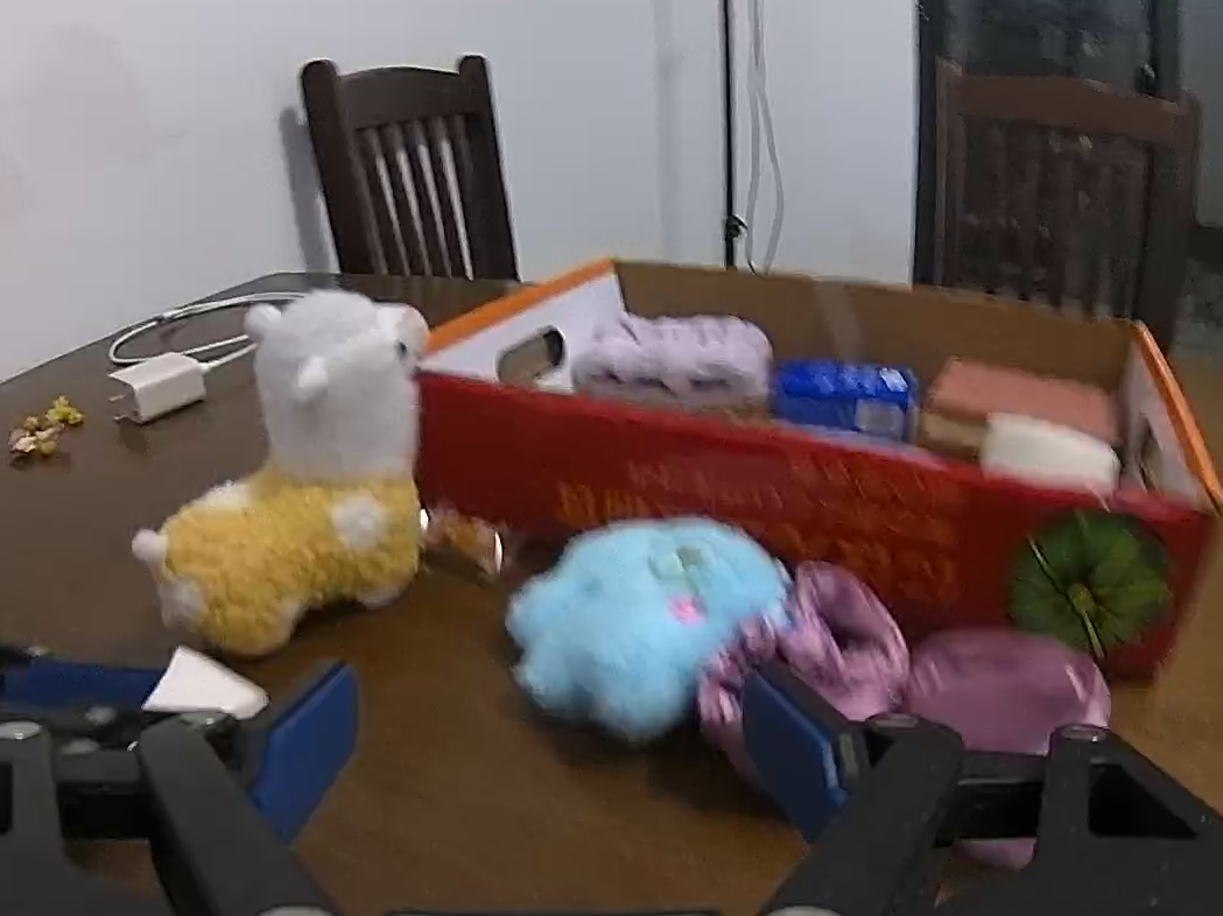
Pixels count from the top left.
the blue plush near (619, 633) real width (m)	0.08
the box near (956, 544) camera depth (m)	0.26
